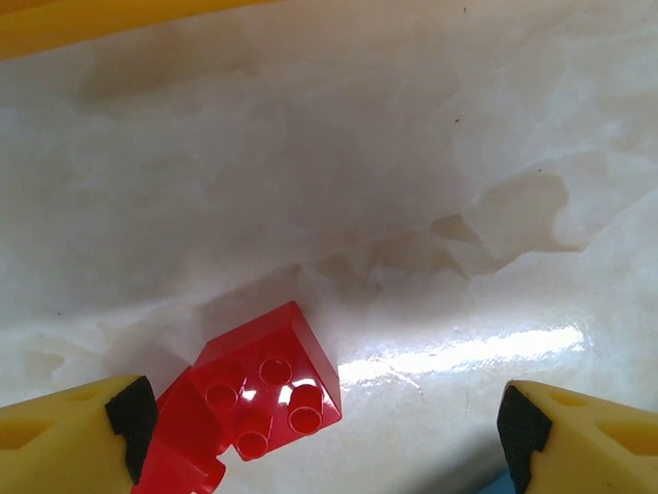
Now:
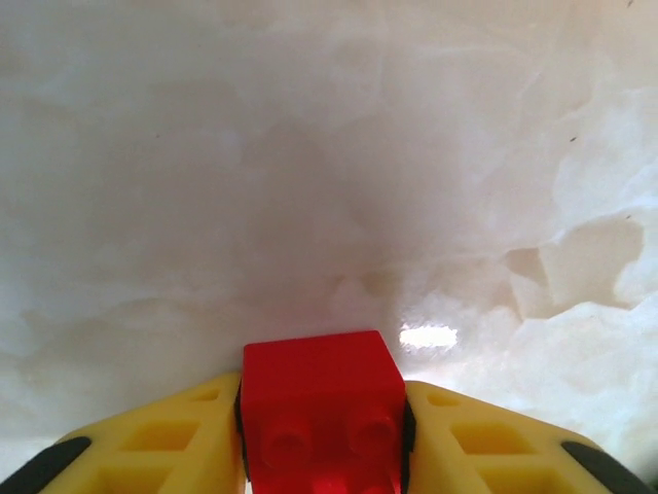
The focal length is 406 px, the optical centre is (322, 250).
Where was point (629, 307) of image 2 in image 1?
[579, 249]
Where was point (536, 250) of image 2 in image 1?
[458, 216]
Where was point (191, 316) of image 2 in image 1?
[200, 313]
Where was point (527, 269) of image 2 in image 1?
[457, 233]
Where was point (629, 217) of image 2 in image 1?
[541, 170]
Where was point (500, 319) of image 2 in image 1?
[447, 280]
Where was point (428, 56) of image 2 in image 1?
[314, 95]
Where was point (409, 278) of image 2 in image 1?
[353, 258]
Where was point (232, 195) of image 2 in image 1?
[206, 223]
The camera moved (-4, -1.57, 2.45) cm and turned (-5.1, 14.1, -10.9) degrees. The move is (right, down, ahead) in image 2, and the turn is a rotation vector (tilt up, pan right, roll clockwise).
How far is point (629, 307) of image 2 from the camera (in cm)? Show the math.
Same point in image 1: (579, 249)
Lens distortion: small
Without the rotation = (579, 249) rotated by (5.1, -14.1, 10.9) degrees = (456, 249)
Disparity in x = 456 − 629 = -173 px
Pixels from centre = 456 − 322 = 134 px
Depth = (focal length × move right − pixels from centre × move ahead) / disparity = (406 × (-4) − 134 × 2.45) / (-173) = (-1624 − 328.3) / (-173) = -1952.3 / (-173) = 11.3 cm
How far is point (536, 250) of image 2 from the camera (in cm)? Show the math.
Same point in image 1: (458, 216)
Lens distortion: small
Without the rotation = (458, 216) rotated by (5.1, -14.1, 10.9) degrees = (362, 198)
Disparity in x = 362 − 536 = -174 px
Pixels from centre = 362 − 322 = 40 px
Depth = (focal length × move right − pixels from centre × move ahead) / disparity = (406 × (-4) − 40 × 2.45) / (-174) = (-1624 − 98) / (-174) = -1722 / (-174) = 9.9 cm
